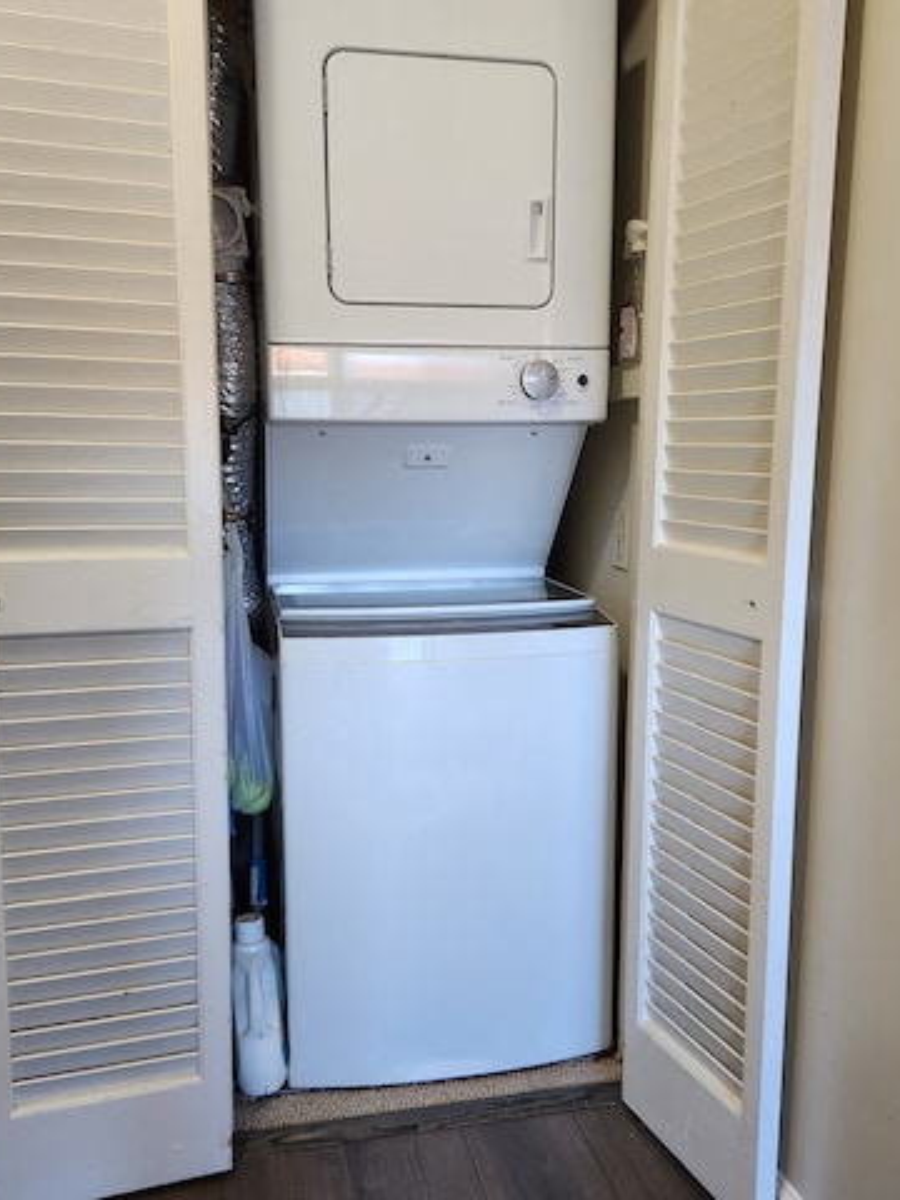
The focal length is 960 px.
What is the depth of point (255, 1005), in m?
1.642
